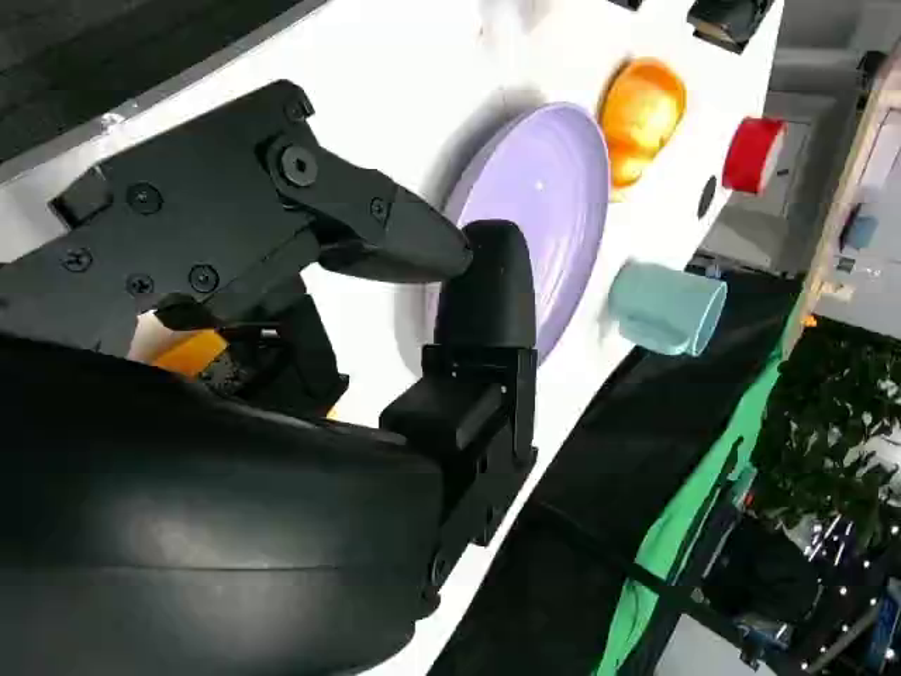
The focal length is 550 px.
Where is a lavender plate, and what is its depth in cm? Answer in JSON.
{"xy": [539, 176], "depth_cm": 36.0}
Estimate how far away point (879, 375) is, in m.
3.591
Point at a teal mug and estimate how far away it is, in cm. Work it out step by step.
Location: (668, 310)
Edge pixels: (609, 296), (716, 323)
Size in pixels = sqrt((716 - 609)**2 + (323 - 296)**2) = 110 px
Actual size ~ 11.1 cm
Distance = focal length * actual size / size in pixels = 550 * 11.1 / 110 = 55.5 cm
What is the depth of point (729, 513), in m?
1.441
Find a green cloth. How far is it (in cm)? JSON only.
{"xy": [662, 545], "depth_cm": 92.8}
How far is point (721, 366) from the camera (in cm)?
104.0
